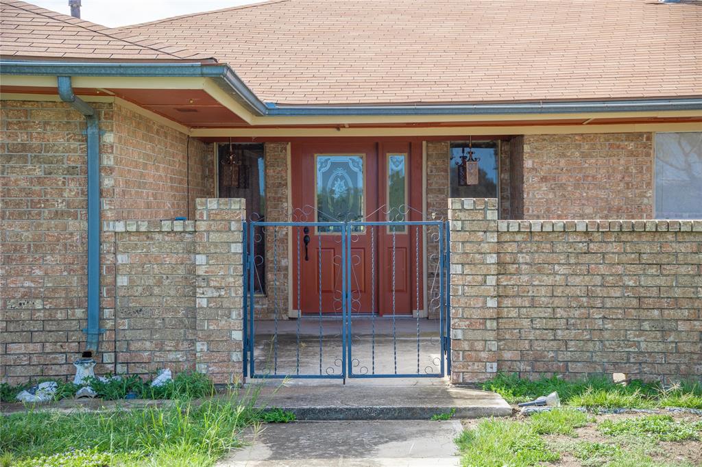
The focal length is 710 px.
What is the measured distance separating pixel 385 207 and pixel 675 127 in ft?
12.4

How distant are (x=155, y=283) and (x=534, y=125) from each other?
4.82 m

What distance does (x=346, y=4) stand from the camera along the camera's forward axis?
1201 centimetres

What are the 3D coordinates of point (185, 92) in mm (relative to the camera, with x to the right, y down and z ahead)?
(-1446, -1230, 6238)

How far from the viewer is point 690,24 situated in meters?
10.2

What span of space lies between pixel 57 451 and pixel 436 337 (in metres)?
4.80

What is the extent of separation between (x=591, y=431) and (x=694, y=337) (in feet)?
5.50

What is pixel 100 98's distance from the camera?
6.30 m

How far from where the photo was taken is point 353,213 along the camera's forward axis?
9.92 m

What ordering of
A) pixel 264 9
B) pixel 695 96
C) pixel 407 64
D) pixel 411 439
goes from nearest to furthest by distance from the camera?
pixel 411 439 < pixel 695 96 < pixel 407 64 < pixel 264 9

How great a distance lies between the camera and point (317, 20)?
36.9ft

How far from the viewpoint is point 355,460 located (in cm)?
473

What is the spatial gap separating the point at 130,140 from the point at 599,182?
17.7 feet

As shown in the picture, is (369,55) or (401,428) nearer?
(401,428)

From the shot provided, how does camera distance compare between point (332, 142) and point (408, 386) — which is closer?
point (408, 386)

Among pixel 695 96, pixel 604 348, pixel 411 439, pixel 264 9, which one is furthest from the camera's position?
pixel 264 9

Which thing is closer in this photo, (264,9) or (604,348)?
(604,348)

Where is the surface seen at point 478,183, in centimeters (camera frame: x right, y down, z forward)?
(172, -68, 969)

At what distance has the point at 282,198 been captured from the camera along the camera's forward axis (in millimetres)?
9836

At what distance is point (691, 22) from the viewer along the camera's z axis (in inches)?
404

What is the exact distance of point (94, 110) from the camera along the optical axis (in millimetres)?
6254

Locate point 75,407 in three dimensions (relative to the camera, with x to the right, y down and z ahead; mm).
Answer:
(-2185, 1385, 5672)

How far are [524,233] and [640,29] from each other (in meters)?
5.51
